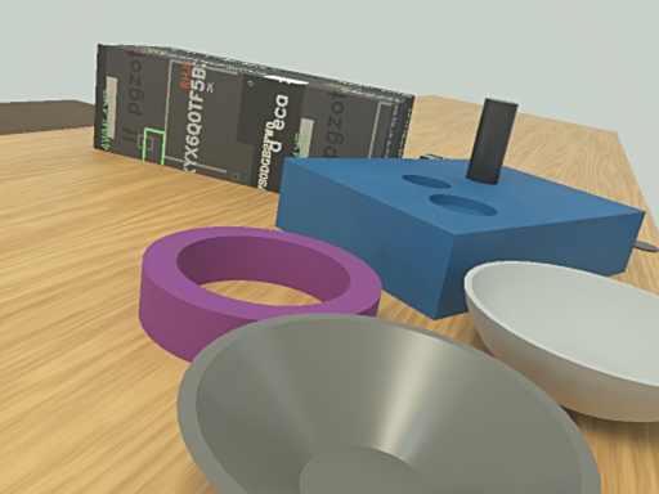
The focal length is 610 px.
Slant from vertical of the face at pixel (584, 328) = 48 degrees
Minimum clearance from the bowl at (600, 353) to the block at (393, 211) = 0.4 inches
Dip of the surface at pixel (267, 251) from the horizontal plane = 90 degrees
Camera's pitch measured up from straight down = 71 degrees
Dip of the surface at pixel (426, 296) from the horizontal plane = 90 degrees
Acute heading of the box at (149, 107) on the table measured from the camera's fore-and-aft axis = 77 degrees
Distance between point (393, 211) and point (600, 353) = 4.7 inches
